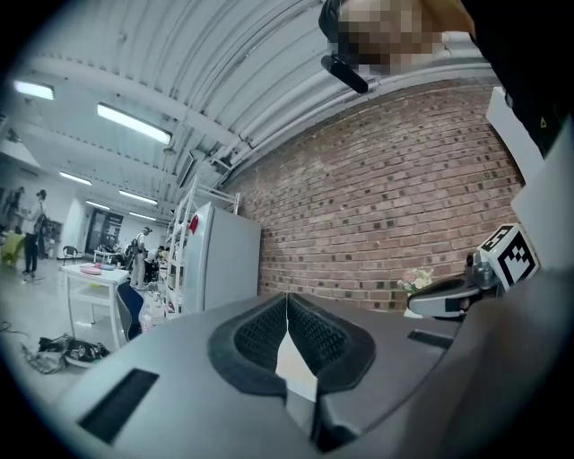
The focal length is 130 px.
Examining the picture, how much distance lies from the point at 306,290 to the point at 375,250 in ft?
1.878

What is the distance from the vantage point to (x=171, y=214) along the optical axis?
11.598ft

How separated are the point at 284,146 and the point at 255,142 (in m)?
0.392

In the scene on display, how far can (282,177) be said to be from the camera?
146.7 cm

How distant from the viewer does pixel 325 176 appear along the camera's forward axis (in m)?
1.104

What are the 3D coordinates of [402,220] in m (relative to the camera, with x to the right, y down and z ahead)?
(0.699, -0.039, 0.670)

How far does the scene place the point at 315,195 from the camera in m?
1.127

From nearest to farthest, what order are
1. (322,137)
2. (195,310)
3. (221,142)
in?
(195,310) < (322,137) < (221,142)

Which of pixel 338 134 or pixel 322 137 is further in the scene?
pixel 322 137

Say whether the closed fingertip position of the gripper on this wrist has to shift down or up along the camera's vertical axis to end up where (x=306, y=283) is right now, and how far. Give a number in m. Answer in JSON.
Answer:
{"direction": "down", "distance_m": 0.382}

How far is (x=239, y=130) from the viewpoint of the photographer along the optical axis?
5.878 feet

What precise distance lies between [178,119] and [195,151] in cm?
72.4

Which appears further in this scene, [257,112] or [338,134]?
[257,112]

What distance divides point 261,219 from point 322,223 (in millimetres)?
759

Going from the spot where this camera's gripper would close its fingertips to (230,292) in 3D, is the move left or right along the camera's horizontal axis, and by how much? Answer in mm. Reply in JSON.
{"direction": "left", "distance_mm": 468}

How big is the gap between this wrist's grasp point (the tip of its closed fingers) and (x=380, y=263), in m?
0.833

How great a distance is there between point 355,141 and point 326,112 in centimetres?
60.2

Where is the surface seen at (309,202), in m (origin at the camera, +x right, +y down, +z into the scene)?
(0.204, -0.219, 1.148)

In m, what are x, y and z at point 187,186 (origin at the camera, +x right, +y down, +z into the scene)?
(-2.420, -1.001, 2.839)

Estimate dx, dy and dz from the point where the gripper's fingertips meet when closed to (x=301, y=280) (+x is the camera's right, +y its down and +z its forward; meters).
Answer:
(0.115, 0.364, 0.914)

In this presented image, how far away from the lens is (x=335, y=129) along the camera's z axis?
1.135m

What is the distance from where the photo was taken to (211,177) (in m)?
2.418

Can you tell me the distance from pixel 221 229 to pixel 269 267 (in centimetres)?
57.5

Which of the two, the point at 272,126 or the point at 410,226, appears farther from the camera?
the point at 272,126

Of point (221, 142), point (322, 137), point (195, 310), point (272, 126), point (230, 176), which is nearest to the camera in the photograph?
point (195, 310)

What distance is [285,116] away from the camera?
4.046 ft

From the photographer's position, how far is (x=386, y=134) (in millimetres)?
805
